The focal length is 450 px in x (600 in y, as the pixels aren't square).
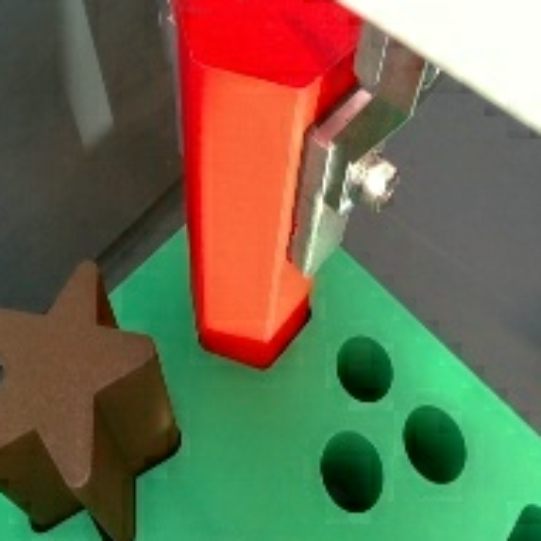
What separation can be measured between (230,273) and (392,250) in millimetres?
141

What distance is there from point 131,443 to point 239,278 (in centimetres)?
5.6

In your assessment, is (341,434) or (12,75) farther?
(12,75)

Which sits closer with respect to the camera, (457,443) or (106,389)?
(106,389)

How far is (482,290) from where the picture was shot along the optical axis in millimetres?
260

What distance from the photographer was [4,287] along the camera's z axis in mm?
221

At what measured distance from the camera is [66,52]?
23.9 centimetres

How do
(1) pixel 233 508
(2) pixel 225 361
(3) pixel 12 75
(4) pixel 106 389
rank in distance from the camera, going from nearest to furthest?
(4) pixel 106 389 < (1) pixel 233 508 < (2) pixel 225 361 < (3) pixel 12 75

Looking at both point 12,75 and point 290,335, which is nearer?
point 290,335

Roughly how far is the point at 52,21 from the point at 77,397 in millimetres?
189

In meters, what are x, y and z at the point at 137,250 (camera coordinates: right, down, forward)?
(-0.081, -0.009, 0.265)

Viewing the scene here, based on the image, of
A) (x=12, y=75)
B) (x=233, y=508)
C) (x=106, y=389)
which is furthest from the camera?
(x=12, y=75)

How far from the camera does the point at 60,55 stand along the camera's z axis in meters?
0.24

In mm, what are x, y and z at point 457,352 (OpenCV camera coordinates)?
(97, 32, 241)

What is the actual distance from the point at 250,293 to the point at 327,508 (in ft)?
0.20

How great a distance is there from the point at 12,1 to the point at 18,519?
195 millimetres

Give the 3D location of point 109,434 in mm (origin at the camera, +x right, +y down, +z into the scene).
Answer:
(-48, 36, 126)

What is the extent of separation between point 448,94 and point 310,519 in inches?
10.72

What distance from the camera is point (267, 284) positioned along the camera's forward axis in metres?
0.16

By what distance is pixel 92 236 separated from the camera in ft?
0.81

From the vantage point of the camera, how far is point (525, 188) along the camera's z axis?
0.30 metres

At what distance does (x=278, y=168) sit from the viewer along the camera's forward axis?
0.441 ft

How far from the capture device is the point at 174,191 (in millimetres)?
282
